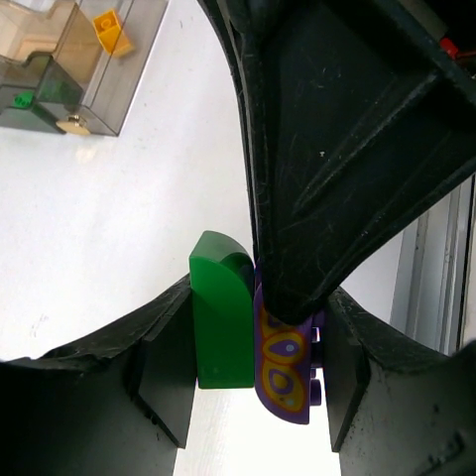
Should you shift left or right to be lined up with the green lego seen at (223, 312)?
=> left
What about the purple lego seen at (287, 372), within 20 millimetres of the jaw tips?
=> no
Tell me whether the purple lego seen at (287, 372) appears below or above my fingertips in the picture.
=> below
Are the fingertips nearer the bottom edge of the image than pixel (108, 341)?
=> no
